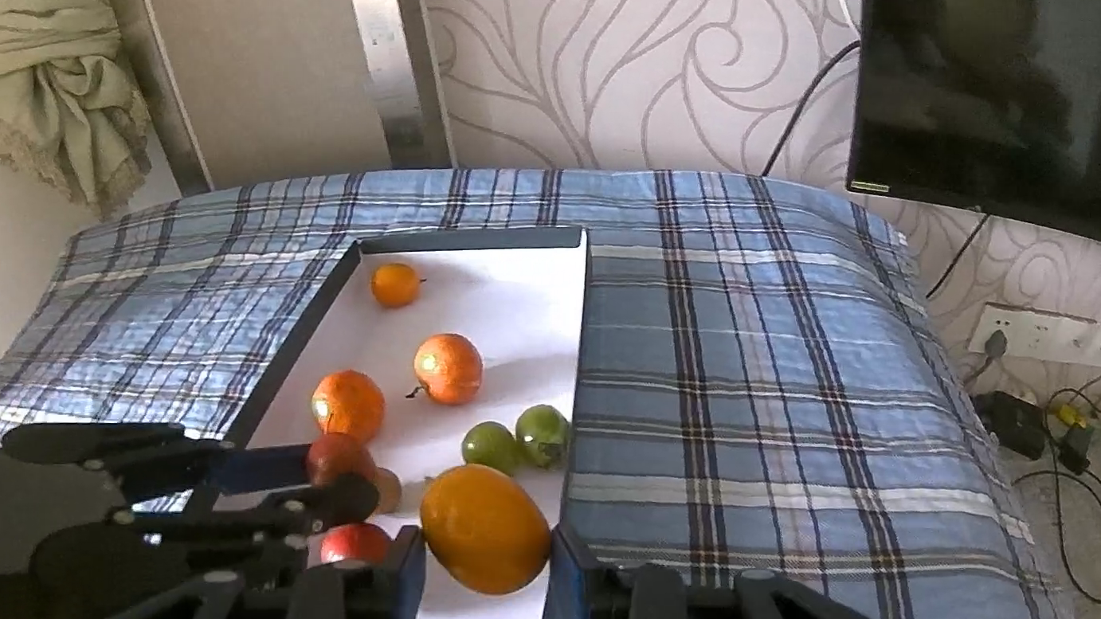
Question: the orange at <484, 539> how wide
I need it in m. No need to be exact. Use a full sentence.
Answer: For the orange at <484, 539>, the width is 0.03 m.

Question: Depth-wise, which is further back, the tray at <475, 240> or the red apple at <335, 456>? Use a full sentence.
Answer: Of the tray at <475, 240> and the red apple at <335, 456>, the camera is farther from the tray.

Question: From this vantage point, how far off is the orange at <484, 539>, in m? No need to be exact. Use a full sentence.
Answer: The distance between the lens and the orange at <484, 539> is 0.14 m.

